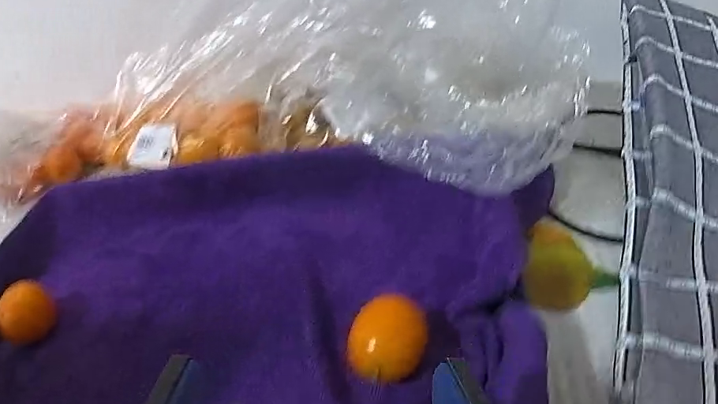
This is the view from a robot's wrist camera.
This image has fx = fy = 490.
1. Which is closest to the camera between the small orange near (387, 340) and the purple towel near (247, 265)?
The small orange.
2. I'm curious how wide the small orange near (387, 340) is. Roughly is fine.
~0.03 m.
